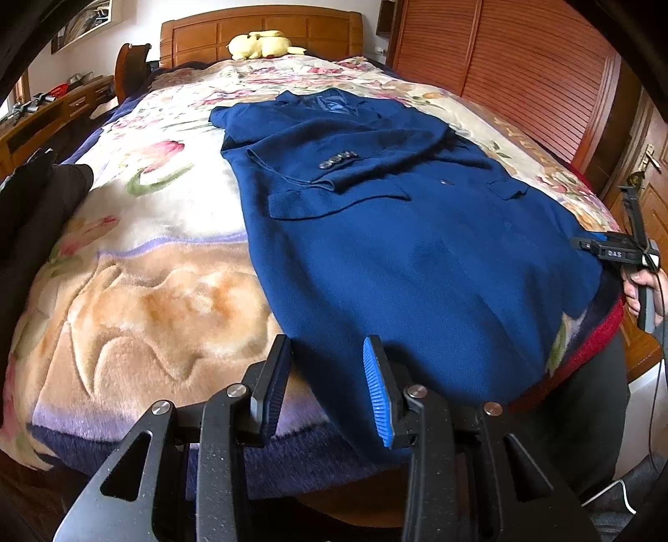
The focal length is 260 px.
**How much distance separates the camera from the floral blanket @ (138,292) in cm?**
12.7 centimetres.

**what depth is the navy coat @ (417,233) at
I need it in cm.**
17.6 centimetres.

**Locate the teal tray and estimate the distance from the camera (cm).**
This photo doesn't show any teal tray.

